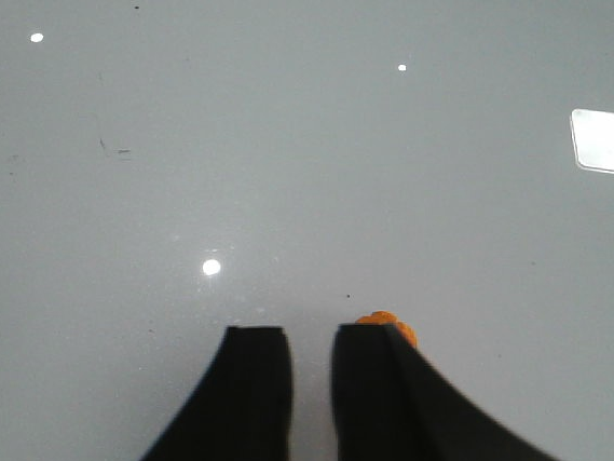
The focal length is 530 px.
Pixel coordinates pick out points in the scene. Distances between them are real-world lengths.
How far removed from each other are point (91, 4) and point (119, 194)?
28.5 centimetres

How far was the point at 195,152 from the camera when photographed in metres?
0.47

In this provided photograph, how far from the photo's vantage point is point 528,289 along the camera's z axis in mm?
399

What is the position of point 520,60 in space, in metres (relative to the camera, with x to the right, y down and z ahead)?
(0.221, -0.175, 0.554)

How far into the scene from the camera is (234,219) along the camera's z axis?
1.404ft

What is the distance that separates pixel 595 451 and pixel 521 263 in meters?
0.14

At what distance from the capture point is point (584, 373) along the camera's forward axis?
0.36 metres

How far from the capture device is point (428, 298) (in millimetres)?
392

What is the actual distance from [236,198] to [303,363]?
6.00 inches

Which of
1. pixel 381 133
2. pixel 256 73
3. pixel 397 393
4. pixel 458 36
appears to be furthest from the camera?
pixel 458 36

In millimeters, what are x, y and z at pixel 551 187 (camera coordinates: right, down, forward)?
(208, -37, 456)

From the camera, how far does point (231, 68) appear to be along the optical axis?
0.54m

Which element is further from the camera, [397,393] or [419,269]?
[419,269]

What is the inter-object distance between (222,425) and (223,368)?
1.7cm

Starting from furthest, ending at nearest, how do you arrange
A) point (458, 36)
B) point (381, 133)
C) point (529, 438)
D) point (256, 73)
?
1. point (458, 36)
2. point (256, 73)
3. point (381, 133)
4. point (529, 438)

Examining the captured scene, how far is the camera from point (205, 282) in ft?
1.29

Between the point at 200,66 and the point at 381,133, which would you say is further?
the point at 200,66

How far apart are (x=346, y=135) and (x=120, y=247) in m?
0.22

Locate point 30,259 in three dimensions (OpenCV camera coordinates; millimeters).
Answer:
(-207, 22, 399)

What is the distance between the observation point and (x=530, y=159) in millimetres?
474

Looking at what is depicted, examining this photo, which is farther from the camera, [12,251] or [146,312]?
[12,251]

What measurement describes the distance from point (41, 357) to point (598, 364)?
14.71 inches

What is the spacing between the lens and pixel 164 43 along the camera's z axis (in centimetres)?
55.6
